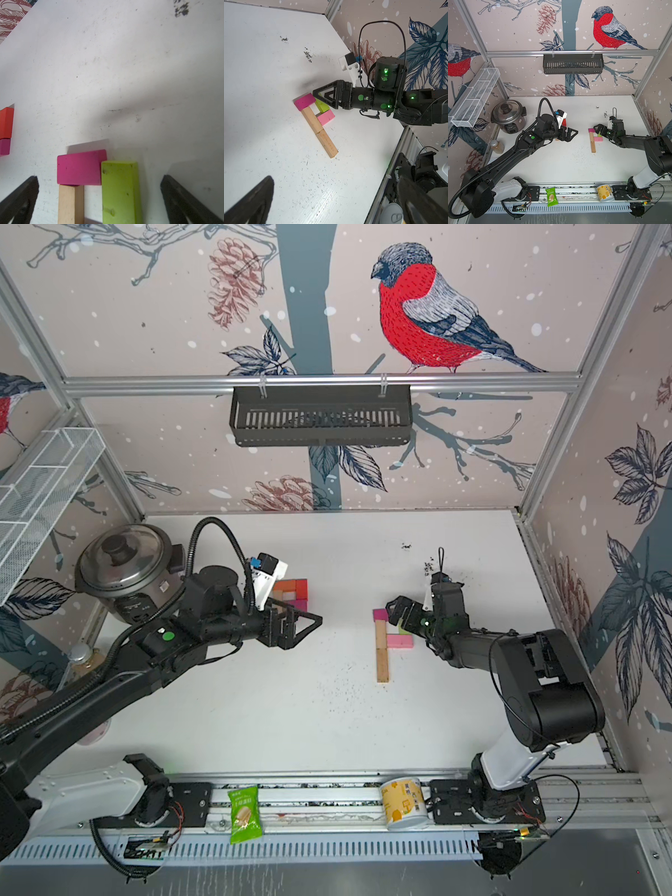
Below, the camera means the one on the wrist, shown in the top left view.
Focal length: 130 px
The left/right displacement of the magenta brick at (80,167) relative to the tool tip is two centimetres to the left.
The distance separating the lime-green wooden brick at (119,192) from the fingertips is two centimetres.
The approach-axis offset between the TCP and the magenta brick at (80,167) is three centimetres.
